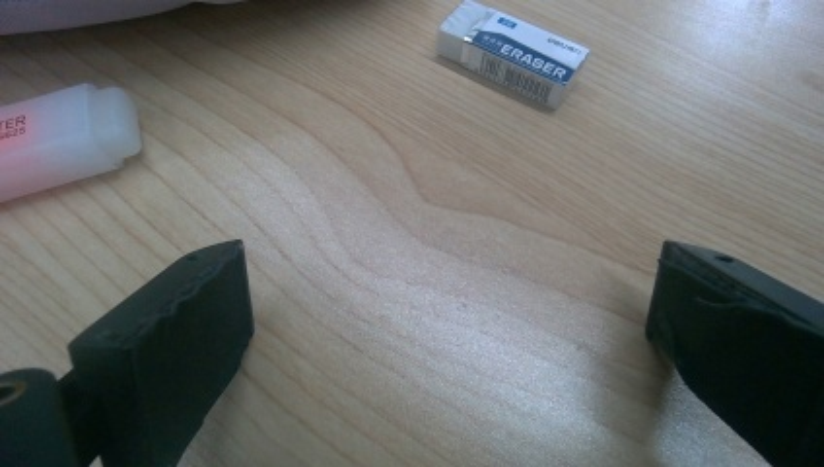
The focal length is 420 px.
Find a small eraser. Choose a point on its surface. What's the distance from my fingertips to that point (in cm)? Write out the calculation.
Where the fingertips would meet: pixel (444, 265), depth ≈ 11.2 cm
Small eraser: pixel (531, 61), depth ≈ 12.1 cm
Forward = object depth − fingertip depth = 12.1 − 11.2 = 0.9 cm
Right of the fingertips ≈ 2.6 cm
Down from the fingertips ≈ -5.8 cm
Straight-line distance = √(forward² + right² + down²) = √(0.9² + 2.6² + (-5.8)²) = 6.4 cm
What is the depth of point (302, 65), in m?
0.14
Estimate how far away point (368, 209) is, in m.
0.11
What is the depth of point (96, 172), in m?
0.11
